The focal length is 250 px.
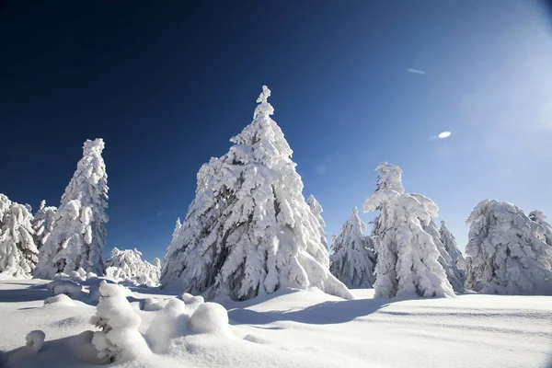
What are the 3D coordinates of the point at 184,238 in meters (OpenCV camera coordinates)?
(-7.63, 4.56, 20.48)

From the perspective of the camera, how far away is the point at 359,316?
261 inches

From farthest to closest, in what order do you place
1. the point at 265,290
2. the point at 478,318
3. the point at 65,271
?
the point at 65,271 → the point at 265,290 → the point at 478,318

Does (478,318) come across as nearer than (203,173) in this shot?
Yes

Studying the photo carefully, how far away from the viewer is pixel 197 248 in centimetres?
1798

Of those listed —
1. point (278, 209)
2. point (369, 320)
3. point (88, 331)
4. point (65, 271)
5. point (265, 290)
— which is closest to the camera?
point (88, 331)

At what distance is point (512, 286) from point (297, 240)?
13782 millimetres

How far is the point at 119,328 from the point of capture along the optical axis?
266cm

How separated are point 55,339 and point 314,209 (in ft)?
101

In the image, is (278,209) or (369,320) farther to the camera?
(278,209)

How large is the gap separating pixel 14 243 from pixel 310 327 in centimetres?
2948

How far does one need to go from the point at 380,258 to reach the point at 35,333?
1215 centimetres

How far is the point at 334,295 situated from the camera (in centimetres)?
1129

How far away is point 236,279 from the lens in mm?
11992

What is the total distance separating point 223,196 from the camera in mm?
14398

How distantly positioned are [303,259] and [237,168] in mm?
5731

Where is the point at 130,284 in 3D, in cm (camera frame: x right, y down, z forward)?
(-1220, 843, 2056)

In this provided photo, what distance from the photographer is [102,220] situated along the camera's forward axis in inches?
979

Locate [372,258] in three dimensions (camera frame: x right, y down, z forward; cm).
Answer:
(1113, 857, 2845)

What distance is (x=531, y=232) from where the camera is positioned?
50.7ft

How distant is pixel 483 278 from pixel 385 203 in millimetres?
11351

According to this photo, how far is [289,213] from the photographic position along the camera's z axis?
40.1 feet

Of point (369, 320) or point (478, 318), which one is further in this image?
point (369, 320)
